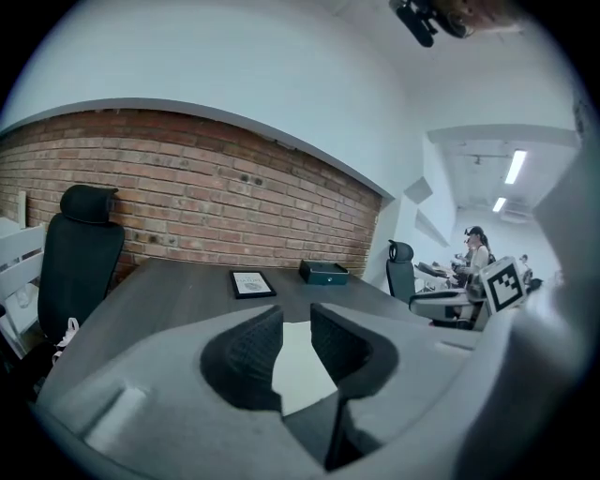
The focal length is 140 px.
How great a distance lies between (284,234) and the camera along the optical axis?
2.613 ft

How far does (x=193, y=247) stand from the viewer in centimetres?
58.2

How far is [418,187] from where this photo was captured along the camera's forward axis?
97.7 centimetres

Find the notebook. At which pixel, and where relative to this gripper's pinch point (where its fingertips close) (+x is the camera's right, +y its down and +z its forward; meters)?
[298,361], offset (-0.009, 0.219, 0.138)

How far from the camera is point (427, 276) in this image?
1.482 m

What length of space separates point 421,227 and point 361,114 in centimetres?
198.7

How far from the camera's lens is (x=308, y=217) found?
850mm

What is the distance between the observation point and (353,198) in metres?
1.002

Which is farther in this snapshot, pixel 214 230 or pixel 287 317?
pixel 214 230

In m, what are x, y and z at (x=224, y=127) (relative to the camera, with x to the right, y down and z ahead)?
(-0.355, -0.519, 0.531)

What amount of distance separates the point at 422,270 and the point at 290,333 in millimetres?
2222

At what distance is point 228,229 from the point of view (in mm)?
649

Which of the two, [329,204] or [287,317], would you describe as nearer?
[287,317]

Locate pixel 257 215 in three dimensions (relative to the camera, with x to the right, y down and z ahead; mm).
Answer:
(-213, -109, 703)

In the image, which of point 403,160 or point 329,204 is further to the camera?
point 403,160

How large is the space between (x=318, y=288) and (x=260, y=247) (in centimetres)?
37.0

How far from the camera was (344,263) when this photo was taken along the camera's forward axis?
1091mm

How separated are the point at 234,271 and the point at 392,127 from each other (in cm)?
147.8
